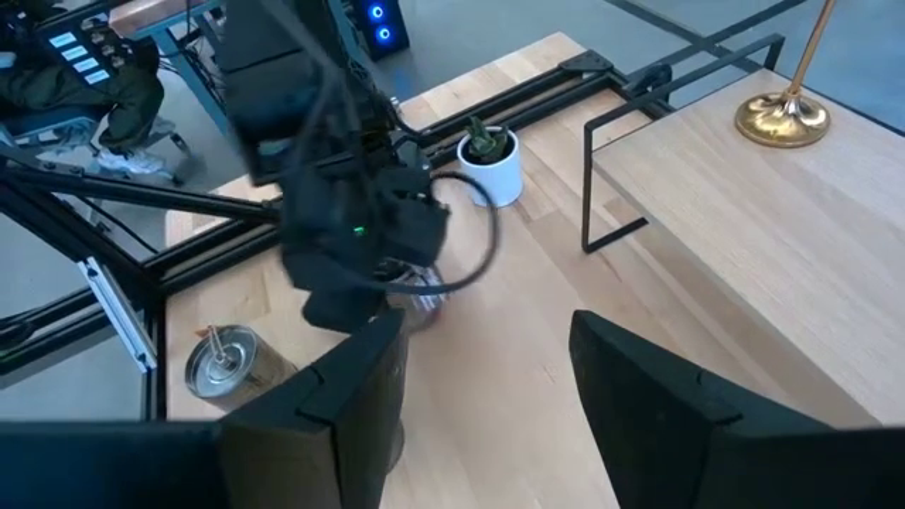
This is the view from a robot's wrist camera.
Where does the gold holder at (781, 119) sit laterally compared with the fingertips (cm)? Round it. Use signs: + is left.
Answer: -26
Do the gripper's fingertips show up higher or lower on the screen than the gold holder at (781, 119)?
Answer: lower
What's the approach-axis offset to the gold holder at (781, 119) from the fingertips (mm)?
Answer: 293
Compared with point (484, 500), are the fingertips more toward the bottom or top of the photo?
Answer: top
